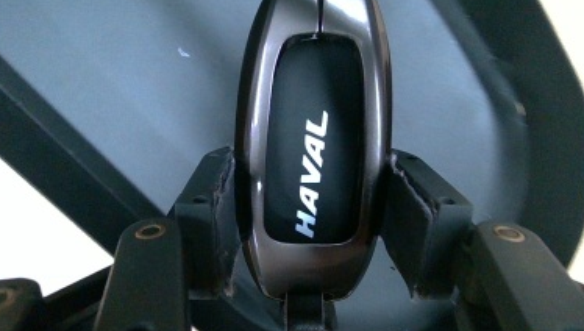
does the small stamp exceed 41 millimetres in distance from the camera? I can't find the small stamp in this picture.
From the camera's point of view, is the glossy dark car key fob more than 200 millimetres away? No.
what's the gap in depth from the spot at pixel (311,88) to the spot at pixel (160,41)
Answer in mm. Answer in a sentence. The front-to-back separation from the spot at pixel (311,88) back to the spot at pixel (160,41) is 46 millimetres.
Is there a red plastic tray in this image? No.
